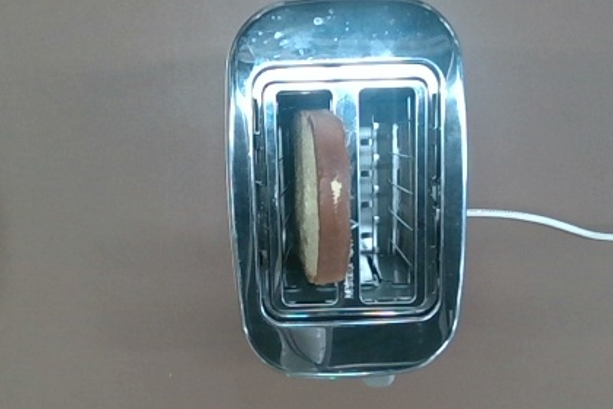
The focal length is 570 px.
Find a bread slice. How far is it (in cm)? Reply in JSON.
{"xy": [323, 159], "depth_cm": 31.4}
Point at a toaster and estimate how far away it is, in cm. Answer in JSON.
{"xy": [371, 59], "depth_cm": 35.2}
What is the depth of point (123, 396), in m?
0.583
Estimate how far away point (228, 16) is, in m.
0.521
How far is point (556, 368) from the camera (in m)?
0.578
